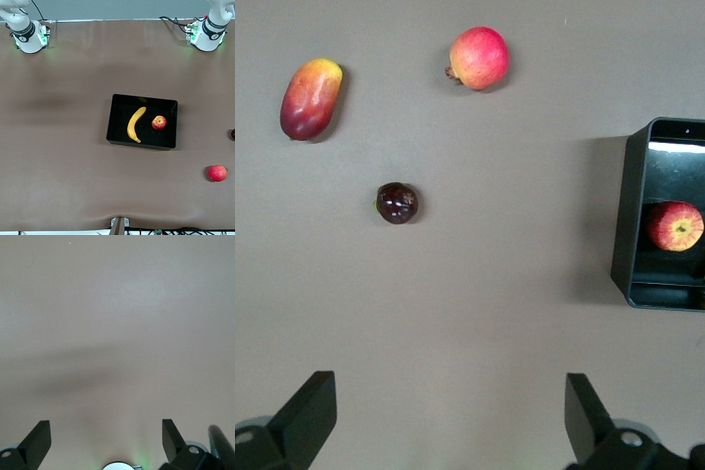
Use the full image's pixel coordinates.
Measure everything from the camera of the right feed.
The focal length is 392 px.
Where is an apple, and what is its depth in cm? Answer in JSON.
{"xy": [676, 226], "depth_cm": 52.6}
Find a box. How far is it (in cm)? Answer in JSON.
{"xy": [624, 223], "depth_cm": 55.6}
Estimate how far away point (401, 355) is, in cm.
64.3
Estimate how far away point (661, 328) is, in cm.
61.8
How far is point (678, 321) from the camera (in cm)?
61.5
